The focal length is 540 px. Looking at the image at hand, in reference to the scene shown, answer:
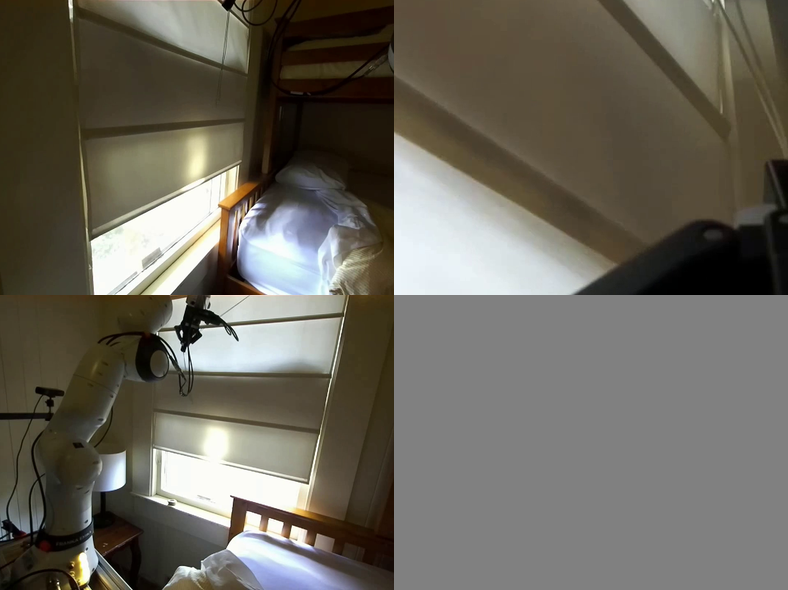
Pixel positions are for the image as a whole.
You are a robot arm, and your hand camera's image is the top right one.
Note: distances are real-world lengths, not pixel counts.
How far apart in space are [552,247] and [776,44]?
2.087 feet

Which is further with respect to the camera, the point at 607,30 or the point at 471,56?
the point at 607,30

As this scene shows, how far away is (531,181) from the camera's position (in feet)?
1.12

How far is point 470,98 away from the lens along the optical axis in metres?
0.33

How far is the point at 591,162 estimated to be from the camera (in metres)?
0.40

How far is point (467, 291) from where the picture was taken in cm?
28.7

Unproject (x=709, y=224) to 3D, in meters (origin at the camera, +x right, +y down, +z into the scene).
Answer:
(0.027, 0.018, 0.124)

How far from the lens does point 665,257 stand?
112 mm

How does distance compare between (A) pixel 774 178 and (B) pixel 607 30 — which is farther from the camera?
(B) pixel 607 30

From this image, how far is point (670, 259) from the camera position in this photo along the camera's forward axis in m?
0.11

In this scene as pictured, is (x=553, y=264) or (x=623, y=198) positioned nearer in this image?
(x=553, y=264)

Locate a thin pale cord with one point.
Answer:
(766, 100)

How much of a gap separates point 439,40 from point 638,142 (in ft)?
0.62

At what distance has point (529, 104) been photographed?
367mm

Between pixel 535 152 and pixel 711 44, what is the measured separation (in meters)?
0.40

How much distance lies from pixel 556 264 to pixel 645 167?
5.57 inches

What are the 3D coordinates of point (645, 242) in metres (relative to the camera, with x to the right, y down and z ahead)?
(0.041, 0.070, 0.402)

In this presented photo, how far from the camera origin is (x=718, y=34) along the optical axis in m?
0.71
